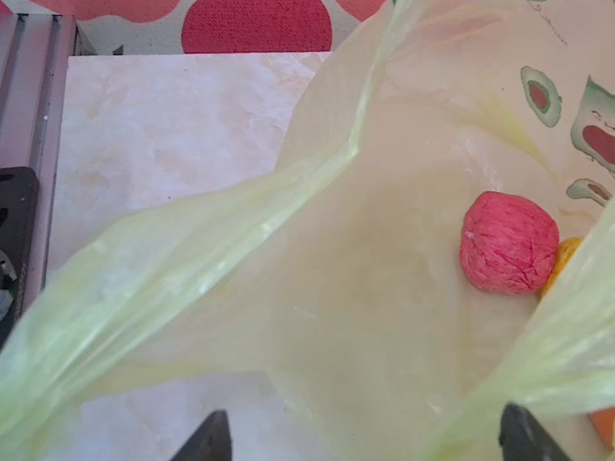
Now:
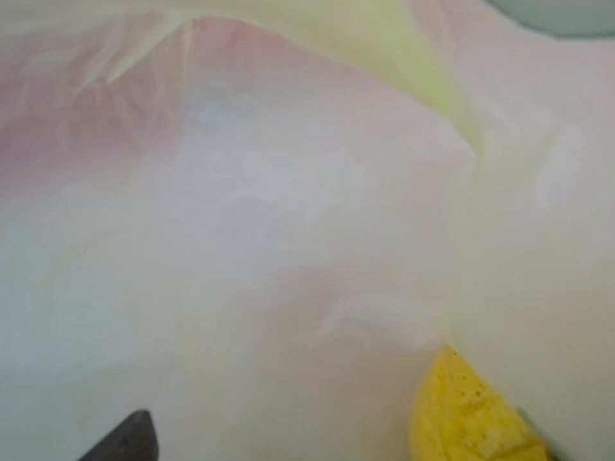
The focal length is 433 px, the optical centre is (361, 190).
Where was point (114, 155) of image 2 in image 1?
[304, 55]
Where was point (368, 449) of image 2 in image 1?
[401, 180]
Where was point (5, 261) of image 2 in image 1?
[264, 85]
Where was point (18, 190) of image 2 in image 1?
[265, 59]
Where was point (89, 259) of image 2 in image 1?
[296, 93]
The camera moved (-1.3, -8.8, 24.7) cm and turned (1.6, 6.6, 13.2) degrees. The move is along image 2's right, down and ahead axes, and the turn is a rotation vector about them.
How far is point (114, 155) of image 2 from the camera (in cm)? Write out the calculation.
Match in image 1: (304, 55)
Lens distortion: small, but non-square pixels can throw off triangulation
Depth by eye ≈ 24.3 cm
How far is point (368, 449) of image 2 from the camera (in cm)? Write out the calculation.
Match in image 1: (401, 180)
Lens distortion: small, but non-square pixels can throw off triangulation
Depth by eye ≈ 15.6 cm
